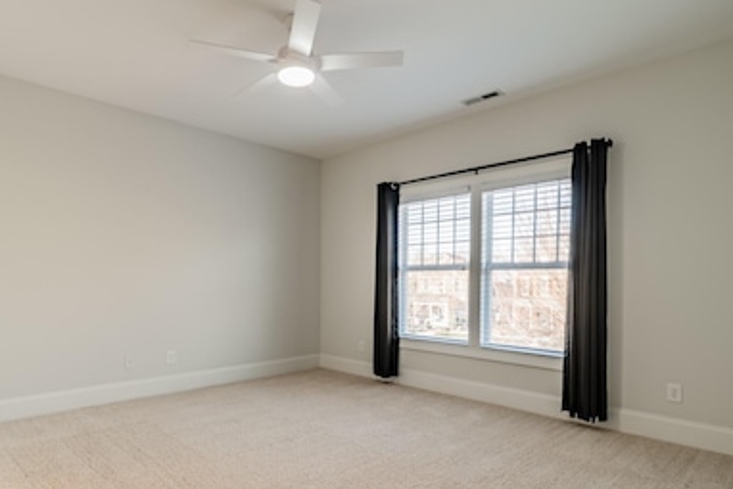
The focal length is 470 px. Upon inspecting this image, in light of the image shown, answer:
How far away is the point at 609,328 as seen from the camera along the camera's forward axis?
3.74 metres

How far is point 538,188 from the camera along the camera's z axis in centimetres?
430

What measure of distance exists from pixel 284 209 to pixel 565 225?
10.1 feet

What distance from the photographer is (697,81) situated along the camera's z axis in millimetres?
3567

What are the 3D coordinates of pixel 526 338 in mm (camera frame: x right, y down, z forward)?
(1381, 858, 4259)

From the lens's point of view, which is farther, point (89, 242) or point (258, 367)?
point (258, 367)

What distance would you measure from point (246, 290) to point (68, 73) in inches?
105

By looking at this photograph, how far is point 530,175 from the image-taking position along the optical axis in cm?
431

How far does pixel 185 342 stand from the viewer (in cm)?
458

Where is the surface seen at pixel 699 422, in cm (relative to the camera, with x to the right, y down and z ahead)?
(222, 123, 333)

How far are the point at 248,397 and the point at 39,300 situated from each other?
1992mm

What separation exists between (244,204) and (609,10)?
12.0 ft

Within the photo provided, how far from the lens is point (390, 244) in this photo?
523 centimetres

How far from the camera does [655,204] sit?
12.0 ft

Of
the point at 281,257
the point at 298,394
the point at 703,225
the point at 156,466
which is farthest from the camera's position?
the point at 281,257

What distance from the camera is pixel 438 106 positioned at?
449 centimetres

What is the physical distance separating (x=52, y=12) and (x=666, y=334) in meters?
4.54

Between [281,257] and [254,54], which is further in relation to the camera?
[281,257]

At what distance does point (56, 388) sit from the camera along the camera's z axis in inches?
143

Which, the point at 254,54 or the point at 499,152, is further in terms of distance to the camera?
the point at 499,152

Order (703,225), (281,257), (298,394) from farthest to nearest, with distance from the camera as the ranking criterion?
(281,257)
(298,394)
(703,225)

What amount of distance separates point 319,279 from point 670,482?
13.7 ft

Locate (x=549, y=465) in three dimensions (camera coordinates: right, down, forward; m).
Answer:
(1.11, 1.38, 2.91)
